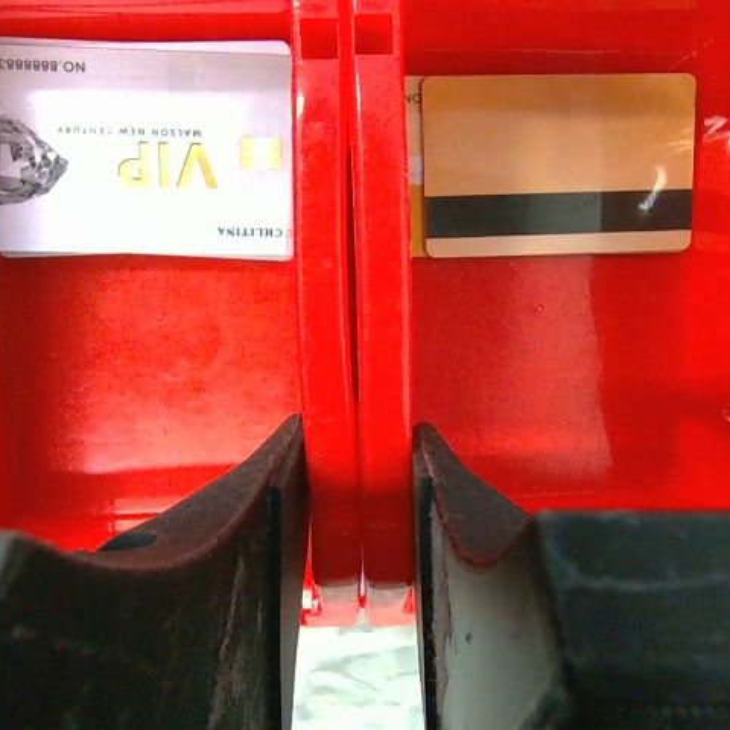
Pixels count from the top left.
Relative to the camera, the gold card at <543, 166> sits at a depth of 185 mm.
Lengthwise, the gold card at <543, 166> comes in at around 84 mm.
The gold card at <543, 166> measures 53 mm across.
